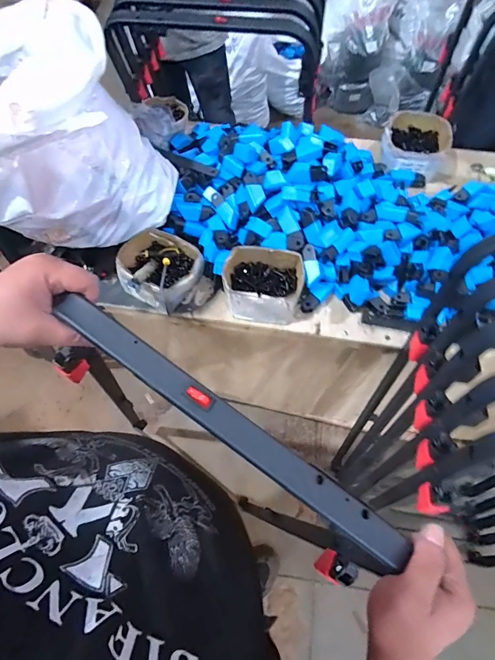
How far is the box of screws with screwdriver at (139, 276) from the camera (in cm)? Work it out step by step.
Edges: (120, 248), (196, 289)
Physical span parallel to the image plane ≈ 17.9 cm
Span in pixels = √((196 − 120)² + (289 − 248)²) = 86 px
Focal length ≈ 370 px
Depth = focal length × physical span / span in pixels = 370 × 17.9 / 86 = 77.0 cm
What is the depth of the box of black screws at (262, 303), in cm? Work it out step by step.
Edges: (222, 282), (304, 282)
Physical span parallel to the image plane ≈ 16.9 cm
Span in pixels = 304 − 222 = 82 px
Depth = focal length × physical span / span in pixels = 370 × 16.9 / 82 = 76.3 cm
